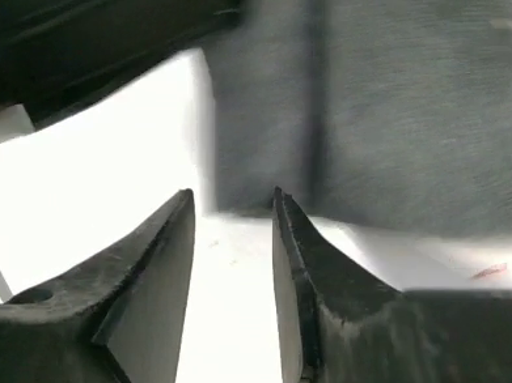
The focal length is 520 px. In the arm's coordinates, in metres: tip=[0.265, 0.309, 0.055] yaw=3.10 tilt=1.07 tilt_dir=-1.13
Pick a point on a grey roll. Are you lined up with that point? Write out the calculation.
Grey roll: at (477, 38)
Where the gripper would land, going straight down: (307, 195)
Offset right in the image ≈ 0.057 m
Offset up in the image ≈ 0.046 m
Image right, in the arm's axes = (cos(yaw), sin(yaw)) = (cos(3.10), sin(3.10)) = (-0.999, 0.042)
Image up, in the arm's axes = (-sin(yaw), cos(yaw)) = (-0.042, -0.999)
Move = offset right × image right + offset up × image up = 0.057 × (-0.999, 0.042) + 0.046 × (-0.042, -0.999) = (-0.059, -0.044) m
Target = tip + move = (0.265, 0.309) + (-0.059, -0.044) = (0.206, 0.265) m
Distance to move = √((-0.059)² + (-0.044)²) = 0.074 m
Lined up (within 0.02 m)? 0.074 ≥ 0.02, so no
